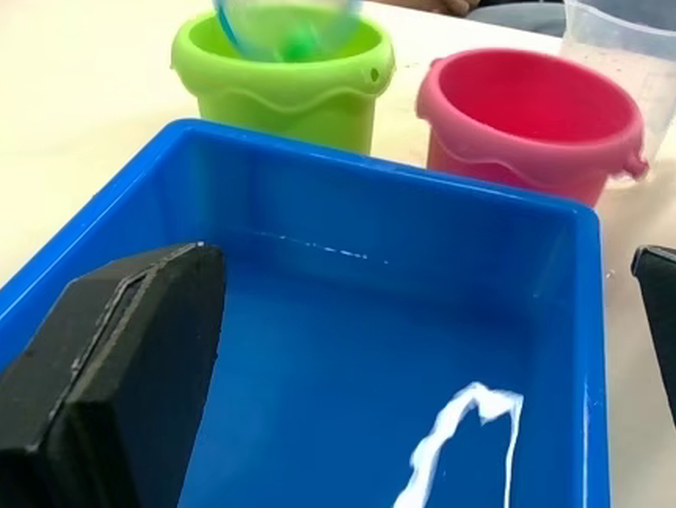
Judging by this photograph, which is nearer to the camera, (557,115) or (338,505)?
(338,505)

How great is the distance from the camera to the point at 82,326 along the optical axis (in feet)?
0.221

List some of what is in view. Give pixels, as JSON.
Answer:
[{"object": "clear measuring cup", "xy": [642, 39]}]

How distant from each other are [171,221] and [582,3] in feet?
0.933

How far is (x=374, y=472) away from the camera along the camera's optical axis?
22.4 centimetres

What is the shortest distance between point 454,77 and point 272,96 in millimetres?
94

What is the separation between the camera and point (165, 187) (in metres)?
0.272

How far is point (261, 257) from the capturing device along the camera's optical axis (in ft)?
1.026

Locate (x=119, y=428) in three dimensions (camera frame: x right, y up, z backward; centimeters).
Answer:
(-2.1, -1.7, -6.1)

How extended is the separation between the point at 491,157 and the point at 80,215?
167 mm

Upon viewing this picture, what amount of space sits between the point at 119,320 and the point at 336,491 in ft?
0.559

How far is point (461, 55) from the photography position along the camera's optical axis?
32.2 cm

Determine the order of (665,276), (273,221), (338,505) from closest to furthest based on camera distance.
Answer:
(665,276), (338,505), (273,221)

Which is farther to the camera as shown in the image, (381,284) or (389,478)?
(381,284)

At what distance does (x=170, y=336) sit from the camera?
0.074m

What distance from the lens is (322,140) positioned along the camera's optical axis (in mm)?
333

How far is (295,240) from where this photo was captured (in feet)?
0.992

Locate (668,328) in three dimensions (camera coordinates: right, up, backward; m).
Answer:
(0.049, -0.011, -0.086)
